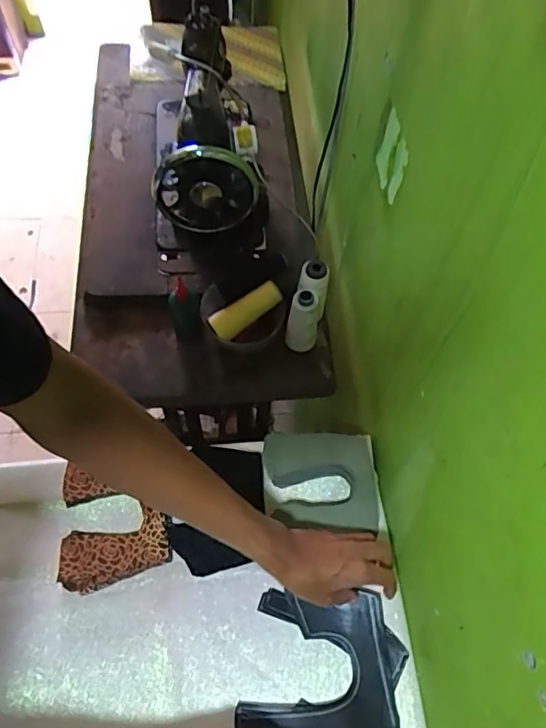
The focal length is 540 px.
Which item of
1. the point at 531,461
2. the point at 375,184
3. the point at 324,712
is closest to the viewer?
the point at 531,461

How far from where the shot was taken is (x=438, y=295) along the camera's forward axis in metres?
0.52

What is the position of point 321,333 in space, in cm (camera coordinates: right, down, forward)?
(7.6, -4.7, 84.4)

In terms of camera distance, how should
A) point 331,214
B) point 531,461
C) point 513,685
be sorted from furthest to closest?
point 331,214, point 513,685, point 531,461

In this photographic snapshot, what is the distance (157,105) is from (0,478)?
0.72 meters

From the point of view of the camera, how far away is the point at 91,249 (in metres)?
0.88

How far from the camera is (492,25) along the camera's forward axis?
0.40 metres

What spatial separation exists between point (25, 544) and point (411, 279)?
1.882ft

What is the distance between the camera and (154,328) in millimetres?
826

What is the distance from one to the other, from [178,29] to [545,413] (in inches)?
41.88

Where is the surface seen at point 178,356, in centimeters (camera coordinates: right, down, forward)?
(-14.0, -1.1, 81.3)

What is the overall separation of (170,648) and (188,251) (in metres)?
0.57

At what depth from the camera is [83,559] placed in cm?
63.9

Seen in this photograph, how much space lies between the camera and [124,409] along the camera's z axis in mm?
452

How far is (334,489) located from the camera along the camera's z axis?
71.5 cm

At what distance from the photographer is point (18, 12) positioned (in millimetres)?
2062

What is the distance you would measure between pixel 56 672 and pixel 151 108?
36.70 inches

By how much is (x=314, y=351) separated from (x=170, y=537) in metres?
0.34

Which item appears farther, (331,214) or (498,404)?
(331,214)

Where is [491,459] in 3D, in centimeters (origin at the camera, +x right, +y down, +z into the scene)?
(17.0, 7.4, 41.1)

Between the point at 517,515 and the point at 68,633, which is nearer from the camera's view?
the point at 517,515

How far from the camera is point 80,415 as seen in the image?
1.448 feet

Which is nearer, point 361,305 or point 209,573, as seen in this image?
point 209,573
